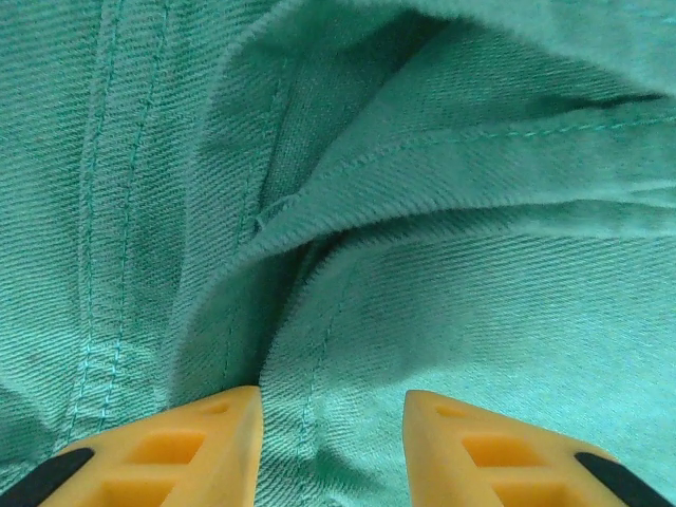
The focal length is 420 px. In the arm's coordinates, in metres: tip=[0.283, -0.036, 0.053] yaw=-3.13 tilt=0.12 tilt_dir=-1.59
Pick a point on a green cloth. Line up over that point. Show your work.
Green cloth: at (341, 205)
Going straight down, the gripper lands at: (334, 397)
Error right in the picture ≈ 0.001 m
Error up in the picture ≈ 0.048 m
Picture right, in the arm's axes = (cos(yaw), sin(yaw)) = (cos(-3.13), sin(-3.13)) = (-1.000, -0.012)
Picture up, in the arm's axes = (-sin(yaw), cos(yaw)) = (0.012, -1.000)
Move = error right · picture right + error up · picture up = 0.001 · (-1.000, -0.012) + 0.048 · (0.012, -1.000) = (0.000, -0.048) m
Goal = tip + move = (0.283, -0.036) + (0.000, -0.048) = (0.283, -0.084) m
Distance to move = √(0.000² + (-0.048)²) = 0.048 m
Lined up before the move (within 0.02 m)? 0.048 ≥ 0.02, so no
